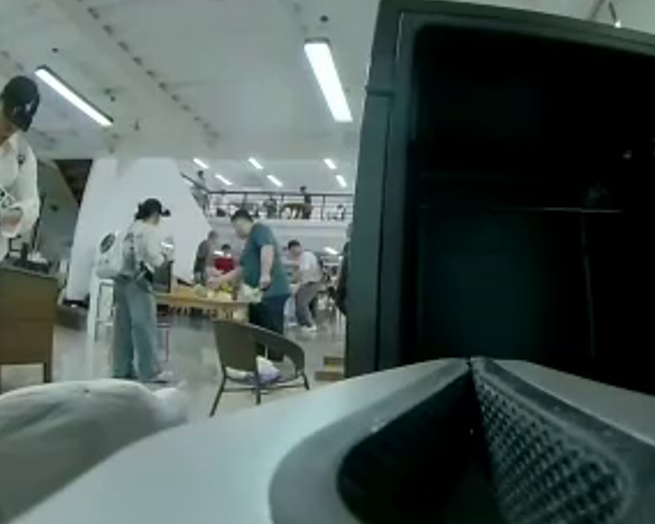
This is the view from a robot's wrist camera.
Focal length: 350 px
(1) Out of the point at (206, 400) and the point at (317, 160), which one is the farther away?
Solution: the point at (317, 160)
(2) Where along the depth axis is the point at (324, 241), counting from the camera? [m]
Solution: 5.00 m
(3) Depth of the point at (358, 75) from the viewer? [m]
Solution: 3.63 m
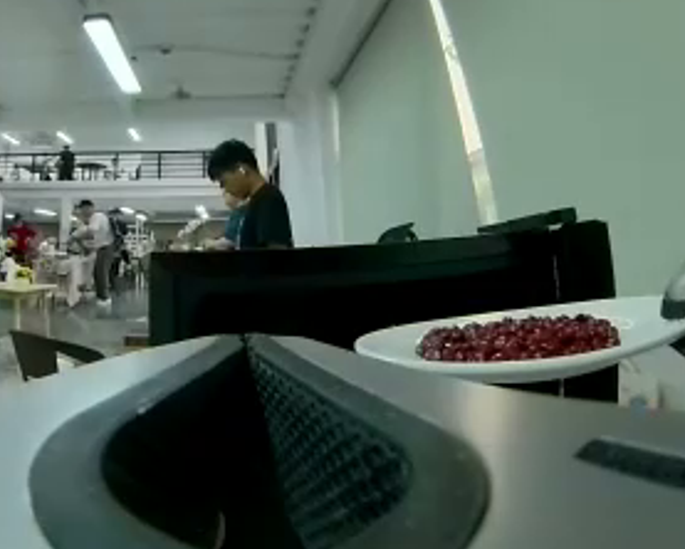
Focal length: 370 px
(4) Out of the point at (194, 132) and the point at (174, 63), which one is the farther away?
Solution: the point at (194, 132)
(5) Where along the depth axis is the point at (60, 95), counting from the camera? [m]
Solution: 2.85 m
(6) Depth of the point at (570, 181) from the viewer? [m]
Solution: 1.41 m
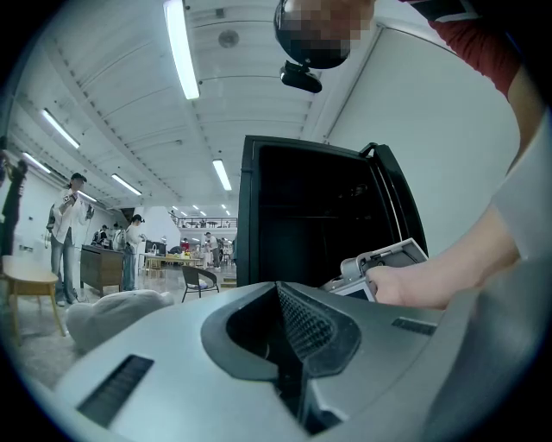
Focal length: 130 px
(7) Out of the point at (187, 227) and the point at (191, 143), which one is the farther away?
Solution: the point at (187, 227)
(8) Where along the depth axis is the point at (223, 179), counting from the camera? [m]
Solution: 3.41 m
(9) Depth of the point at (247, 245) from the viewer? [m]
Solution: 0.21 m
